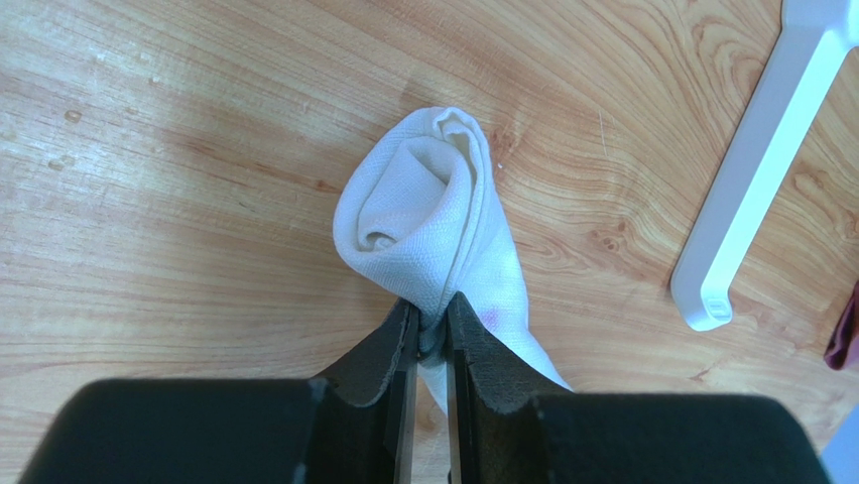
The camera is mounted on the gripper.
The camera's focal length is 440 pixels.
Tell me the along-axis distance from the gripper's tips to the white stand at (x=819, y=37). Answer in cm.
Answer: 12.7 cm.
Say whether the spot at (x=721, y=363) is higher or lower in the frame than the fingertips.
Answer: Lower.
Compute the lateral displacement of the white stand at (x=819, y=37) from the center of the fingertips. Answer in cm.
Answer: Right by 18.1 cm.
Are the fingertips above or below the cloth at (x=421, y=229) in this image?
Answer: Below.
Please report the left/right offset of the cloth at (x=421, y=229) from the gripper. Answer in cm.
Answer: Left by 0.3 cm.
